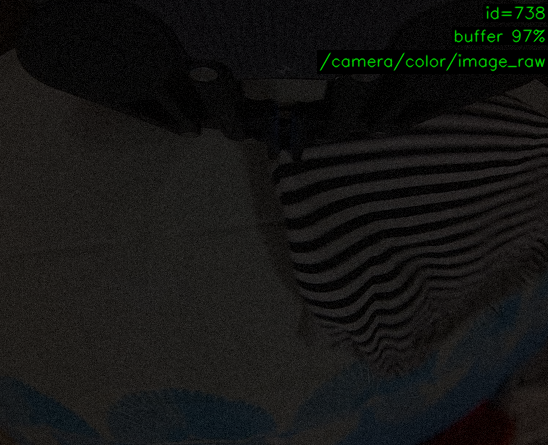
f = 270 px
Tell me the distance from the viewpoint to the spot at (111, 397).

25.2 centimetres

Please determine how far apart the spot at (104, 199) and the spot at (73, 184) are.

3.2 centimetres

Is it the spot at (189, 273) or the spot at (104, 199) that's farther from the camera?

the spot at (189, 273)

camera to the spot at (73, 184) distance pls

17.8 centimetres

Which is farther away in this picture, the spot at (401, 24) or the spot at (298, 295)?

the spot at (298, 295)

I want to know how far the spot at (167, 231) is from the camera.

20.9 centimetres

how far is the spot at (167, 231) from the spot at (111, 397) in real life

25.4 centimetres

